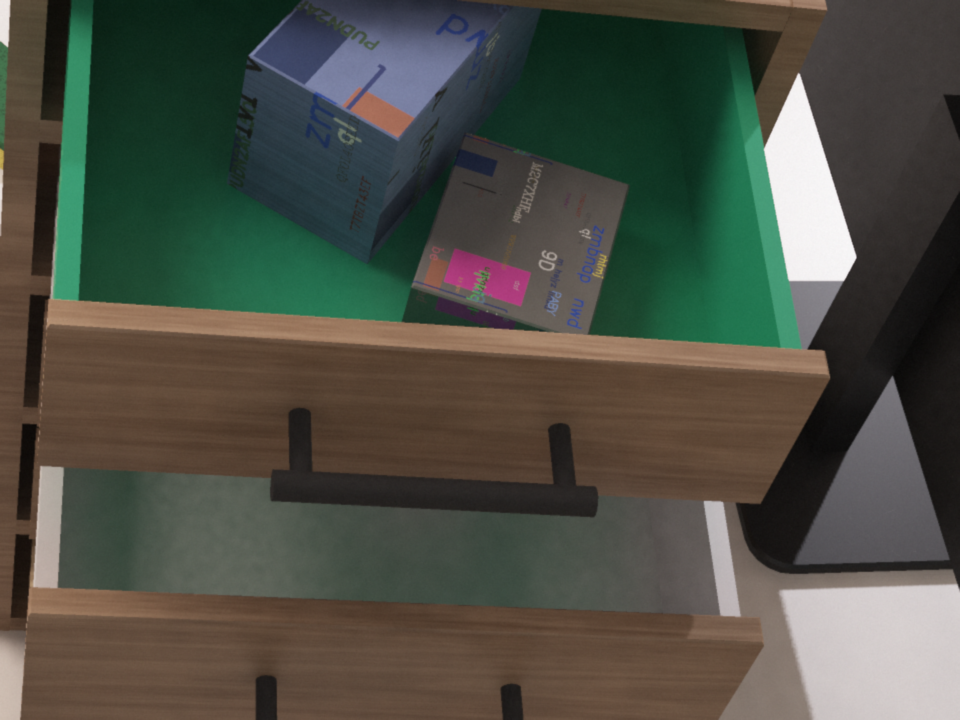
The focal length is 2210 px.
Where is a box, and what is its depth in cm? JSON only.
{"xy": [517, 243], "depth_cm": 85.5}
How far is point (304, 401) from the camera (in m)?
0.765
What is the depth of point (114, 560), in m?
0.885
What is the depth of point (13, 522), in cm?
112.3
